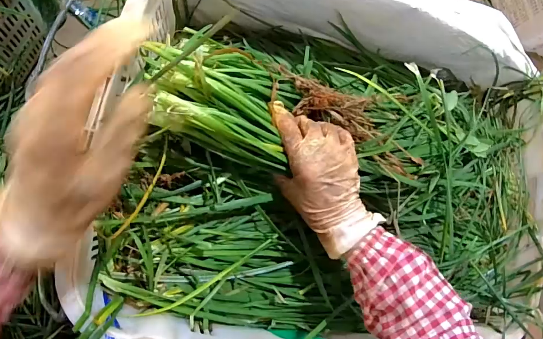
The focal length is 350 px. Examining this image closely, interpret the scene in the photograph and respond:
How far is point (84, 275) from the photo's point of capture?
305mm

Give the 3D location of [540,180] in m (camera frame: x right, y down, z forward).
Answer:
(0.466, 0.031, 0.478)

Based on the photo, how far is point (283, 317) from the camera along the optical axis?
1.395 ft

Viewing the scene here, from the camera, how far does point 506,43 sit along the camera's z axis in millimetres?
459

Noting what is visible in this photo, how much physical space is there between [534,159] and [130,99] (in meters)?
0.628

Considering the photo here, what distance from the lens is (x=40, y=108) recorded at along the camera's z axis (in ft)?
0.493

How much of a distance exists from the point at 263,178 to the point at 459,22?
363 millimetres

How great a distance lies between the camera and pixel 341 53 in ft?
1.749

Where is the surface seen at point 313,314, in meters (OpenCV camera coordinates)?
(0.057, 0.193, 0.438)

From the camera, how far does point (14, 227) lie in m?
0.165

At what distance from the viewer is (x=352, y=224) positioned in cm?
35.4

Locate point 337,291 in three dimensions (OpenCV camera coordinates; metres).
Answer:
(0.089, 0.166, 0.451)

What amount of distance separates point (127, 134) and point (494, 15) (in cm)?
59.3

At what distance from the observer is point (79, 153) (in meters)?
0.157

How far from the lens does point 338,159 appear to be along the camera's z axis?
0.356m
